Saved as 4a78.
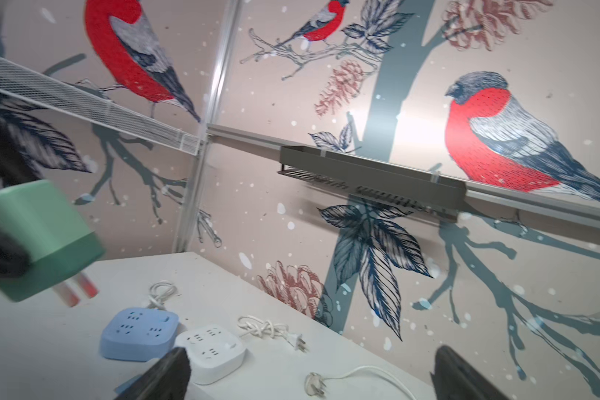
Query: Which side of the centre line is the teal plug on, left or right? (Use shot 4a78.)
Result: Left
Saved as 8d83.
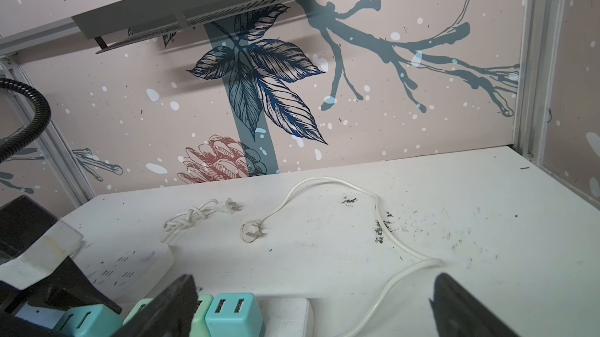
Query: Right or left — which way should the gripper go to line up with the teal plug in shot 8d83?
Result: Left
